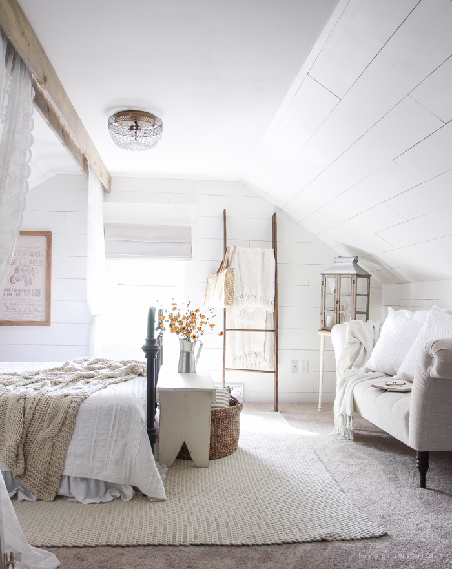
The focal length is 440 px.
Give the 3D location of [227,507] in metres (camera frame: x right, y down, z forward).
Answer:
(0.01, 1.07, 2.12)

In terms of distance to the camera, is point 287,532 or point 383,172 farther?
point 383,172

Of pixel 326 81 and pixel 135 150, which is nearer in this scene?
pixel 326 81

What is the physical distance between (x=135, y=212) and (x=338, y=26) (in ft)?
8.97

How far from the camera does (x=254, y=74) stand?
2307 millimetres

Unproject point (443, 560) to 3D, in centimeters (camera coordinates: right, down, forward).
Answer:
(83, 106, 169)

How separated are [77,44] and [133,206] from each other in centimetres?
217

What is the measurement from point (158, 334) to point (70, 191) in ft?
6.06

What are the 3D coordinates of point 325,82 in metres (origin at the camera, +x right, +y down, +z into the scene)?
(0.49, -0.99, 2.16)

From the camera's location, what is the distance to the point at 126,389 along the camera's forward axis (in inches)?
96.0

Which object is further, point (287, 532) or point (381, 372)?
point (381, 372)

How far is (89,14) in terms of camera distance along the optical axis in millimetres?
1830

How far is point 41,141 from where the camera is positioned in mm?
3338

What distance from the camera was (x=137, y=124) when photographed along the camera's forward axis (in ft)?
9.32

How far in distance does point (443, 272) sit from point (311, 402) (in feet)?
6.07

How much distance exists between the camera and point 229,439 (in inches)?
111

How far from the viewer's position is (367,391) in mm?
2799

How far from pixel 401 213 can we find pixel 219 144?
4.69 feet

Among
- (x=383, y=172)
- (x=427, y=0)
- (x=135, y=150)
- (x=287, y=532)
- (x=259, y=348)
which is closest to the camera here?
(x=427, y=0)

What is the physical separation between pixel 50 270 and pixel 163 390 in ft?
7.18

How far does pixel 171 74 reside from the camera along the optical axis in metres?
2.31

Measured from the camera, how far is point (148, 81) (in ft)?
7.82

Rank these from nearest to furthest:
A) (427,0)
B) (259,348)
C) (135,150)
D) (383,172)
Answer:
(427,0) < (383,172) < (135,150) < (259,348)
